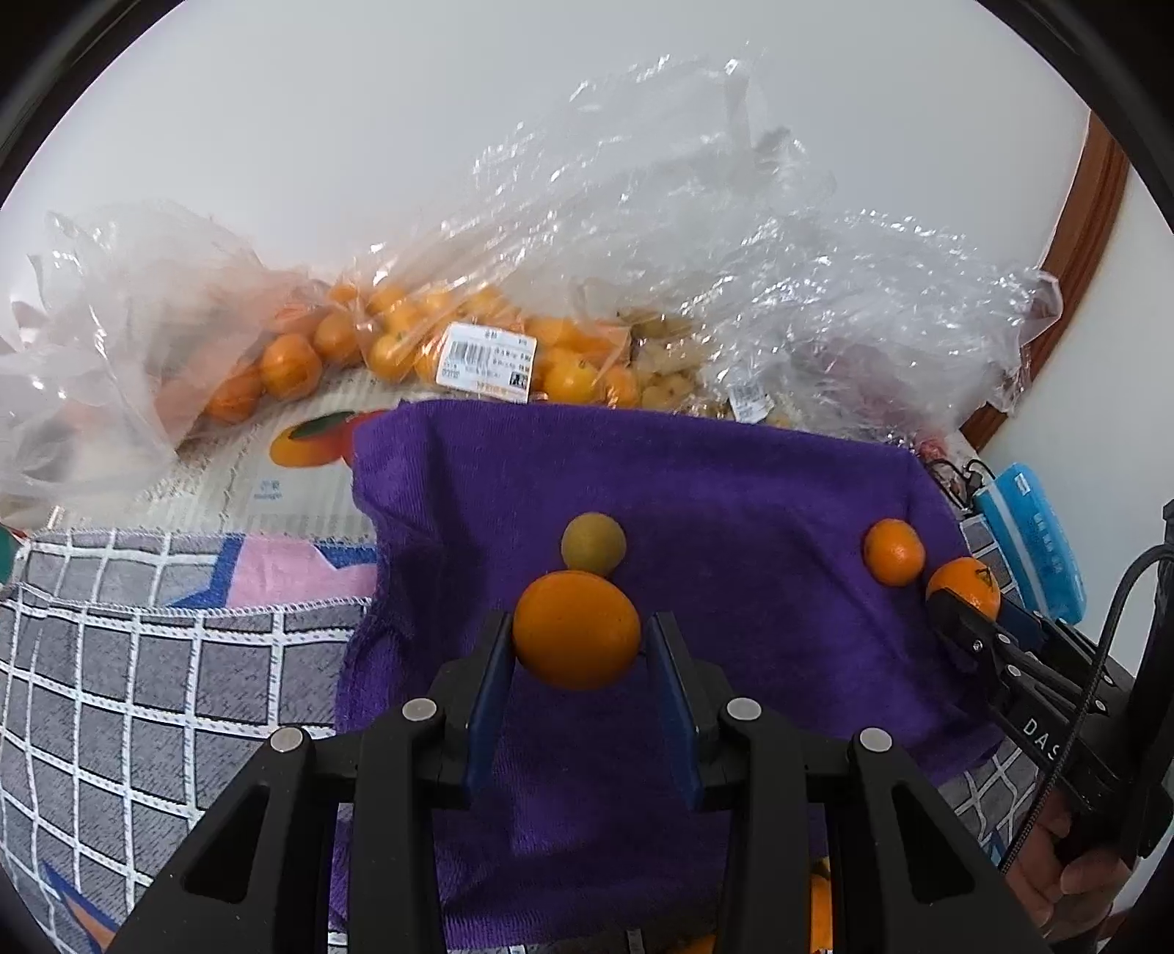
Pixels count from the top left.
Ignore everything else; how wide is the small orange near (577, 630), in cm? The small orange near (577, 630): about 3.2 centimetres.
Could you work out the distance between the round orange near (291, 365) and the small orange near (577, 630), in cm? Roughly 22.8 centimetres.
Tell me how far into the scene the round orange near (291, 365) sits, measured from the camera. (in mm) That's 213 millimetres.
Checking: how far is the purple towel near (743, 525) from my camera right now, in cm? 22.9 centimetres or so.
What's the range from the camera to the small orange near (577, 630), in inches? The small orange near (577, 630) sits about 4.1 inches away.
